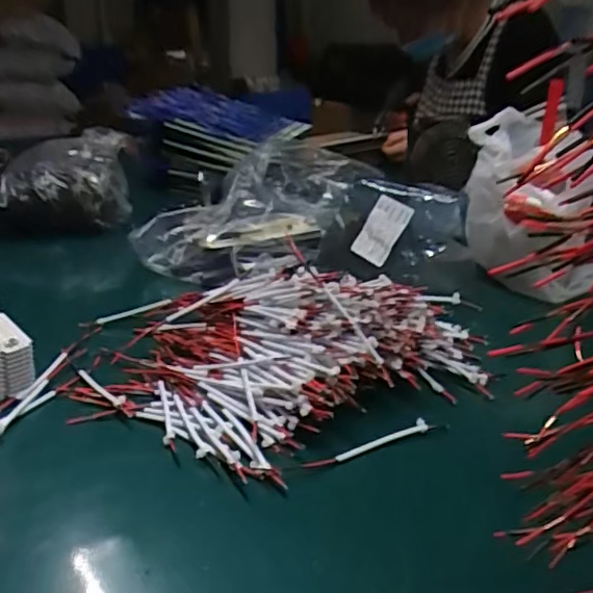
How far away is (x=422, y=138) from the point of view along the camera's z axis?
3.075 ft

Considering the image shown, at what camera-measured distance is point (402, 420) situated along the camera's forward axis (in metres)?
0.45

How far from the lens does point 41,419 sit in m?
0.46

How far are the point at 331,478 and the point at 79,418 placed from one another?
0.20 m

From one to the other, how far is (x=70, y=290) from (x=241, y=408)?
0.50 metres

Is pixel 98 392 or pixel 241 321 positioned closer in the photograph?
pixel 98 392

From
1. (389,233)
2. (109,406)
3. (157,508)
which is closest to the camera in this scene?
(157,508)

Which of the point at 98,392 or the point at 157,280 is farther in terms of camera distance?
the point at 157,280

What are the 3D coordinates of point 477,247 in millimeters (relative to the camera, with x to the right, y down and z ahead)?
(204, -56, 687)

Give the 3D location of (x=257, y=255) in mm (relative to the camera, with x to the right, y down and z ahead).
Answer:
(-46, -48, 711)

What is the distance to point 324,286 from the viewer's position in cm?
49.7

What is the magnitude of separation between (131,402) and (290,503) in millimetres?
159

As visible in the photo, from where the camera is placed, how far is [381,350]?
472 mm

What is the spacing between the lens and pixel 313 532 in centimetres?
35.7

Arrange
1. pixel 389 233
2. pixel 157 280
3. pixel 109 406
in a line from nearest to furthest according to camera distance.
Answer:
1. pixel 109 406
2. pixel 389 233
3. pixel 157 280

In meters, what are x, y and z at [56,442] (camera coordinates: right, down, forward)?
(-0.172, 0.105, 0.437)

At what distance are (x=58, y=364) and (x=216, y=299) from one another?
14.8cm

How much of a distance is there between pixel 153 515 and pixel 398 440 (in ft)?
0.58

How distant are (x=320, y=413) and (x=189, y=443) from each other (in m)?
0.10

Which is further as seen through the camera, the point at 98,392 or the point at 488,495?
the point at 98,392

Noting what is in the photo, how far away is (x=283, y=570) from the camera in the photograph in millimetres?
332

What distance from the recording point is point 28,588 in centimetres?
31.5

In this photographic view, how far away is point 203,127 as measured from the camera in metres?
1.07
